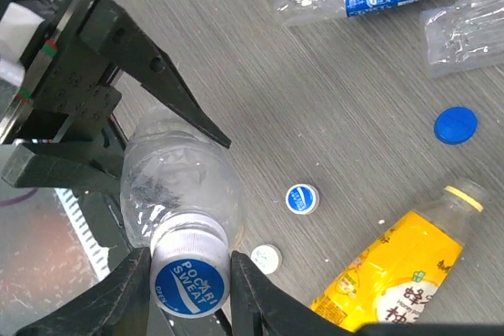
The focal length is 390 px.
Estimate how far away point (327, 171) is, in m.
0.38
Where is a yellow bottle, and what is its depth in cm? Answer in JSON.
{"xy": [392, 267], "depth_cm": 30.9}
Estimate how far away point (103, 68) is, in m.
0.22
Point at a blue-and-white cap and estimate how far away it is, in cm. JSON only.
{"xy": [190, 283], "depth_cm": 13.6}
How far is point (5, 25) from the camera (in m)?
0.16
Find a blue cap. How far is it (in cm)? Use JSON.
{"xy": [455, 124], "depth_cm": 32.2}
